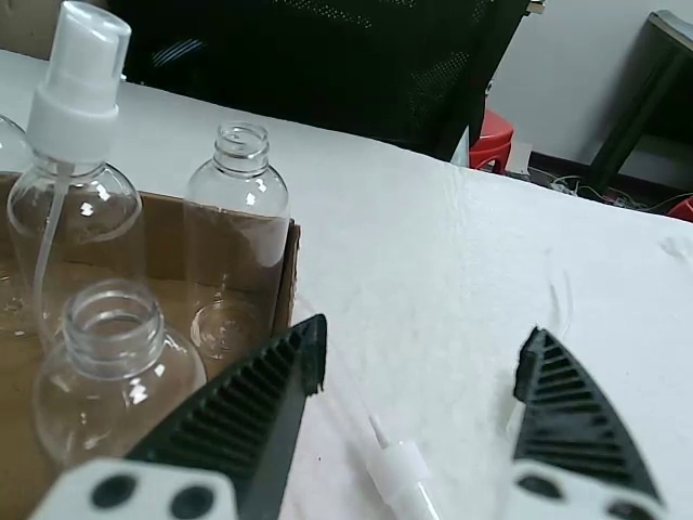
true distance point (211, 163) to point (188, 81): 43.2 centimetres
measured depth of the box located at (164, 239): 24.2 centimetres
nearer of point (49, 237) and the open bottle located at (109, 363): the open bottle located at (109, 363)
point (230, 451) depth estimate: 8.5 centimetres
